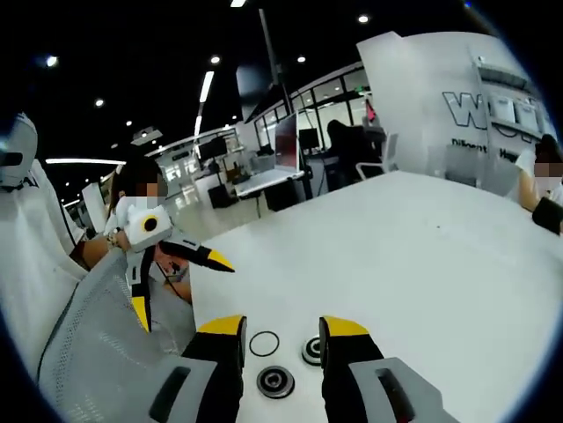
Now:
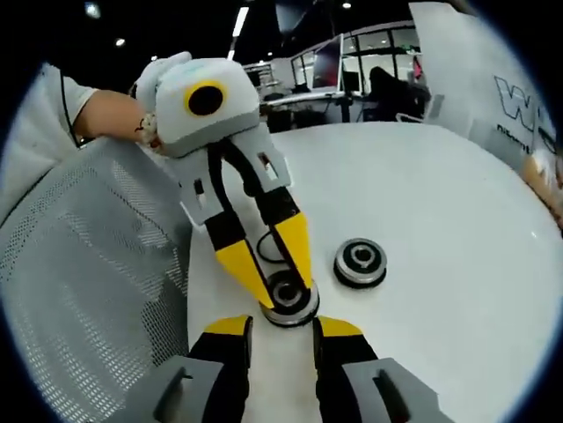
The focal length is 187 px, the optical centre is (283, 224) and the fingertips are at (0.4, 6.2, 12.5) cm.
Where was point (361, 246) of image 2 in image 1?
[317, 341]
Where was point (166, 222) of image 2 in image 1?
[169, 325]
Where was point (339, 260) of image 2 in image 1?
[304, 352]
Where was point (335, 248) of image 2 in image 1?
[302, 343]
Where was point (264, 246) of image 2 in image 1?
[255, 343]
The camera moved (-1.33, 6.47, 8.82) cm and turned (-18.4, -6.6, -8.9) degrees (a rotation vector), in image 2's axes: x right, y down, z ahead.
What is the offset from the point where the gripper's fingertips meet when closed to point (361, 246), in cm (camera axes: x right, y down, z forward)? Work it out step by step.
Match in image 1: (317, 341)
Lens distortion: noticeable, but triangulation still works here
Without the rotation = (317, 341) rotated by (18.4, 6.6, 8.9) degrees = (321, 276)
Shift in x = 321 - 361 = -40 px
Pixels from centre = 321 - 283 = 38 px
Depth = (focal length * move right - pixels from centre * move ahead) / shift = (187 * (-1.33) - 38 * 8.82) / (-40) = (-248.71 - 335.16) / (-40) = -583.87 / (-40) = 14.6 cm
Right of the camera: about 6.5 cm
Down from the camera: about 1.8 cm
From the fingertips = (right, down, depth) - fingertips = (6.5, 1.8, 14.6) - (0.4, 6.2, 12.5) = (6.1, -4.4, 2.1) cm
Between the fingers? no
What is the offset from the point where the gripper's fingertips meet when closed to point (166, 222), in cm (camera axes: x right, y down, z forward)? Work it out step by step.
Match in image 1: (169, 325)
Lens distortion: too large to triangulate
Depth by eye: about 20.3 cm
Right of the camera: about -14.8 cm
Down from the camera: about -0.2 cm
From the fingertips = (right, down, depth) - fingertips = (-14.8, -0.2, 20.3) - (0.4, 6.2, 12.5) = (-15.2, -6.4, 7.8) cm
Between the fingers? no
